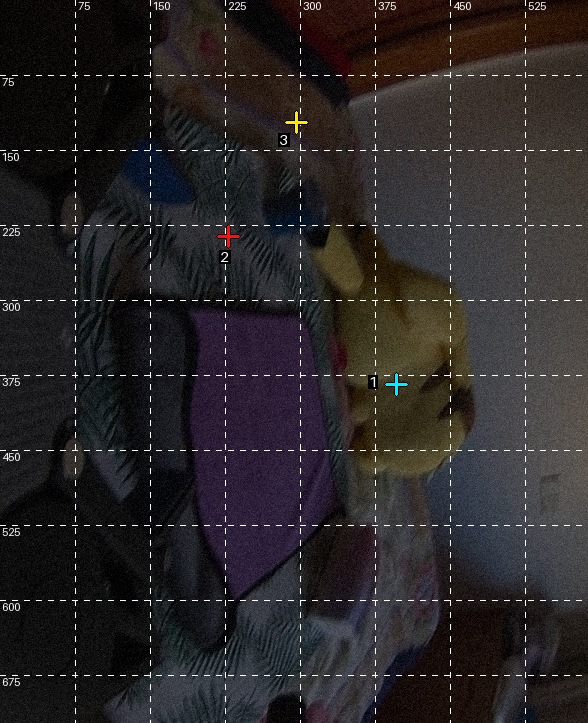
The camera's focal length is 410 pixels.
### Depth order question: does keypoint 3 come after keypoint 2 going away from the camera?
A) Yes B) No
A)

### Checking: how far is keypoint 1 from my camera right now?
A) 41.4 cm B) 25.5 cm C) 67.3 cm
C)

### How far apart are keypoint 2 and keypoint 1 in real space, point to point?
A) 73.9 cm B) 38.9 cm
B)

